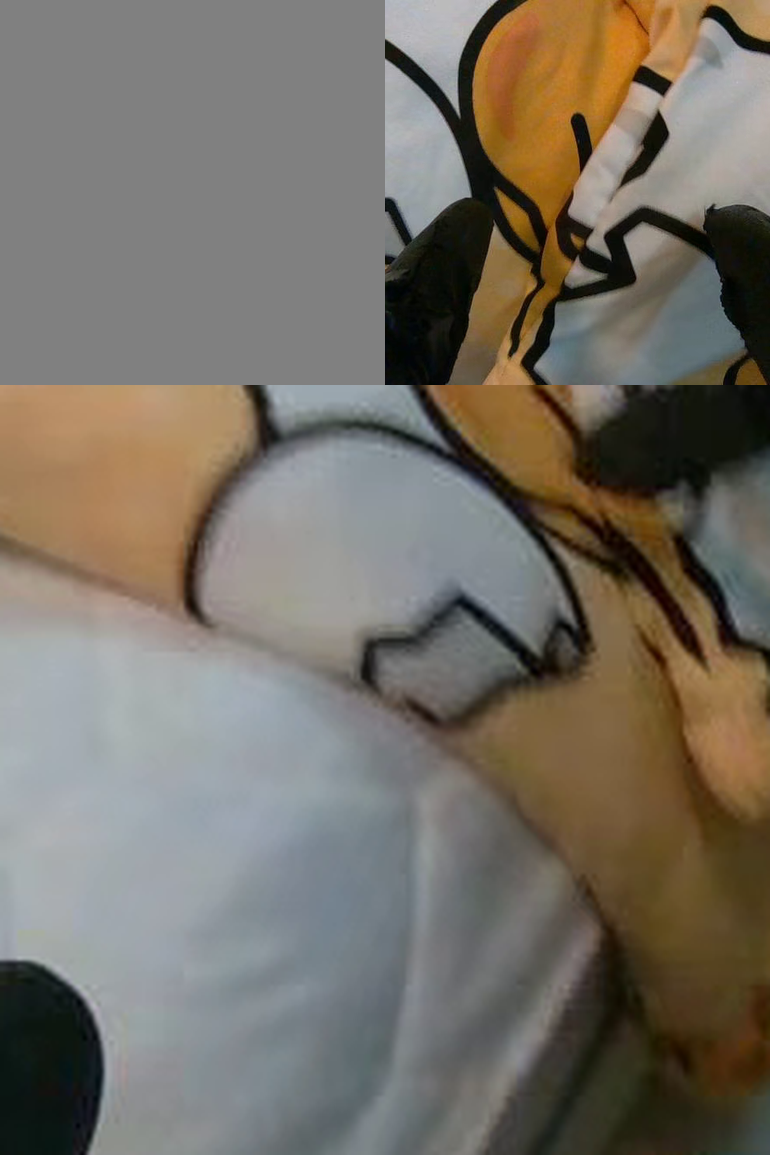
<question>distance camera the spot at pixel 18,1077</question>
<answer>8.4 cm</answer>
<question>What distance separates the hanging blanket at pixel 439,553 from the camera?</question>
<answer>39.8 cm</answer>
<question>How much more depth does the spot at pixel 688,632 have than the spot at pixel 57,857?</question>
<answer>5.8 cm</answer>
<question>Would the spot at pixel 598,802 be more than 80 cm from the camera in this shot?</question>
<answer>No</answer>
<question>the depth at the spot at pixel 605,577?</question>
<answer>42.7 cm</answer>
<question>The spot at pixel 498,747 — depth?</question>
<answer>40.7 cm</answer>
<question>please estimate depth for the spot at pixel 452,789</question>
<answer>41.2 cm</answer>
